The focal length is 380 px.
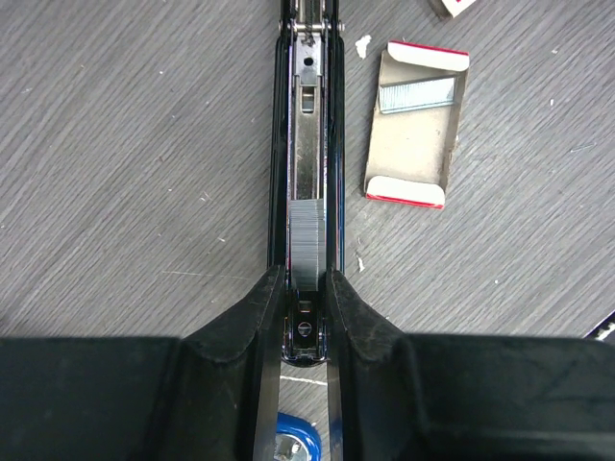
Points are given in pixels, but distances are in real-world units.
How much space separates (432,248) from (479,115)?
2.72 inches

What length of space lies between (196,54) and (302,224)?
101 mm

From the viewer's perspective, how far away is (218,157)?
18.5 centimetres

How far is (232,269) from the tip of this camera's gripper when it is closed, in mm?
57

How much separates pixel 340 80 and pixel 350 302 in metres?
0.103

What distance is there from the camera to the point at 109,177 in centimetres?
18.6

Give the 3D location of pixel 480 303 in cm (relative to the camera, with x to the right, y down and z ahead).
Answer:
(9.1, 3.8, 19.7)

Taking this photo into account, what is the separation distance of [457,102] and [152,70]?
0.147 meters

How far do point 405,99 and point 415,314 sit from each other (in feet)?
0.356

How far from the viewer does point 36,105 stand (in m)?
0.181

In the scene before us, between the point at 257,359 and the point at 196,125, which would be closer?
the point at 257,359

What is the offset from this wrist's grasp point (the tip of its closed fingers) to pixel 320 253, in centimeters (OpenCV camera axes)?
(0.7, -0.9, -0.4)

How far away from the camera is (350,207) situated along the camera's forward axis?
0.190m

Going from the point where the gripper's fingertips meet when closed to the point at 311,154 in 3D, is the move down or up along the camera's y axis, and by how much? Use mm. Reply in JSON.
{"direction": "up", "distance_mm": 49}

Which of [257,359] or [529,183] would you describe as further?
[529,183]

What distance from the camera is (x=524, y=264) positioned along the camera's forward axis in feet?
0.638

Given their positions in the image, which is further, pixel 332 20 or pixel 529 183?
pixel 529 183

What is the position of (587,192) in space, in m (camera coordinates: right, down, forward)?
(0.142, -0.020, 0.190)

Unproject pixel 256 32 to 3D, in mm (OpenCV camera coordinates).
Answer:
(-25, -95, 177)

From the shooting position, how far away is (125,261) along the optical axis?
0.631 feet

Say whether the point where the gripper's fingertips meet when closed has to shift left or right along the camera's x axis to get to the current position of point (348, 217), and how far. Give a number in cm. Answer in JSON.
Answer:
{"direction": "right", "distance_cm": 2.3}

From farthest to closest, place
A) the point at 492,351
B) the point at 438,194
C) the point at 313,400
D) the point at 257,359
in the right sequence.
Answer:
1. the point at 313,400
2. the point at 438,194
3. the point at 257,359
4. the point at 492,351

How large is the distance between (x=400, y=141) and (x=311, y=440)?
0.534 feet

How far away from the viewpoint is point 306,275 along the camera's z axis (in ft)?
0.472

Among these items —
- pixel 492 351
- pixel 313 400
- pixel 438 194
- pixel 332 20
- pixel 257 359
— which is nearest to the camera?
pixel 492 351

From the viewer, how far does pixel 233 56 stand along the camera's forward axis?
0.586 ft

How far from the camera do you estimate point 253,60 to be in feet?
0.587
